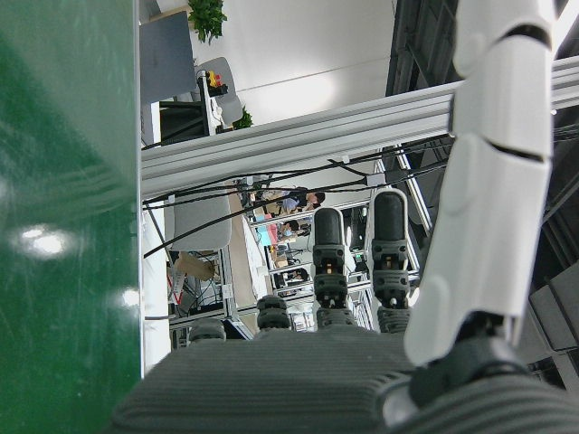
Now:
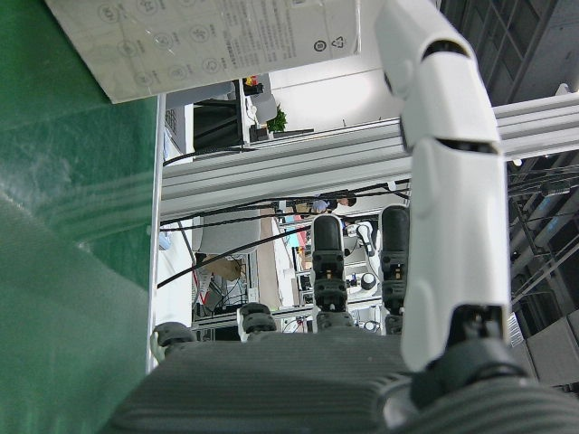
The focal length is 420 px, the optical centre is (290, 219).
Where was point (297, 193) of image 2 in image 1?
[261, 169]
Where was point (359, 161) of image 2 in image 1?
[315, 138]
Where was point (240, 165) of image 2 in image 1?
[209, 147]
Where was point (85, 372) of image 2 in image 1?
[94, 287]
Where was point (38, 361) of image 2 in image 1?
[61, 266]
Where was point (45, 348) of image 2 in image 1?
[66, 258]
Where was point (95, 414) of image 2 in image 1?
[103, 321]
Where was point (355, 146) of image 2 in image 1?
[311, 125]
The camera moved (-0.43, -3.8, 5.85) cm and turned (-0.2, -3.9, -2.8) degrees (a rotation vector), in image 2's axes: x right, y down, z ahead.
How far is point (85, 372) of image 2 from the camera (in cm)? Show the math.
Same point in image 1: (94, 287)
Lens distortion: small
With the camera's turn undone = (94, 287) rotated by (0.2, 3.9, 2.8) degrees = (125, 275)
Disparity in y = 275 - 372 = -97 px
Pixels from centre = 275 - 219 = 56 px
Depth = (focal length * move down - pixels from centre * move ahead) / disparity = (420 * (-3.8) - 56 * 5.85) / (-97) = (-1596 - 327.6) / (-97) = -1923.6 / (-97) = 19.8 cm
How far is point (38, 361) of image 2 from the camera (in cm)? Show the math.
Same point in image 1: (61, 266)
Lens distortion: small
With the camera's turn undone = (61, 266) rotated by (0.2, 3.9, 2.8) degrees = (95, 253)
Disparity in y = 253 - 361 = -108 px
Pixels from centre = 253 - 219 = 34 px
Depth = (focal length * move down - pixels from centre * move ahead) / disparity = (420 * (-3.8) - 34 * 5.85) / (-108) = (-1596 - 198.9) / (-108) = -1794.9 / (-108) = 16.6 cm
